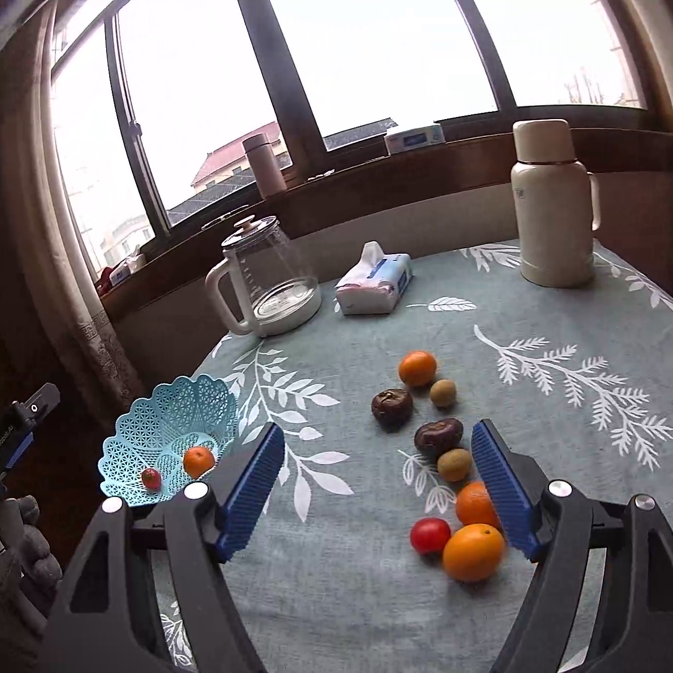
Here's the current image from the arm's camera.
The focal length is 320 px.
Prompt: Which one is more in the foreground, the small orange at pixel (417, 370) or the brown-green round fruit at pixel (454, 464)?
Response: brown-green round fruit

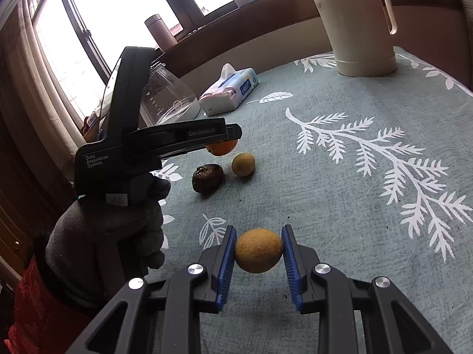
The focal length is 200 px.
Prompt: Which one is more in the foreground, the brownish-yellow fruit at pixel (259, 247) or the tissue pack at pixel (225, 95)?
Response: brownish-yellow fruit

